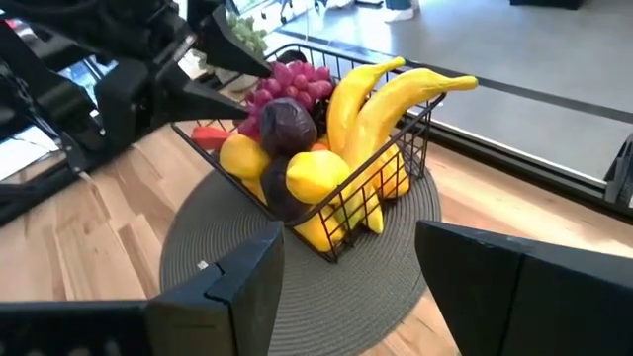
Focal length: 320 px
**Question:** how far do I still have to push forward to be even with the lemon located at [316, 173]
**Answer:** 16.0 centimeters

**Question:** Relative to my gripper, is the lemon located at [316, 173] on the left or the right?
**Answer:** left

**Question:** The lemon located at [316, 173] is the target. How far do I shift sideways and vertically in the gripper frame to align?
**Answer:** left 1.7 centimeters; down 3.6 centimeters

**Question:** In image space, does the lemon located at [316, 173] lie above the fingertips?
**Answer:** yes

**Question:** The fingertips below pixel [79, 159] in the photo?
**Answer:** yes

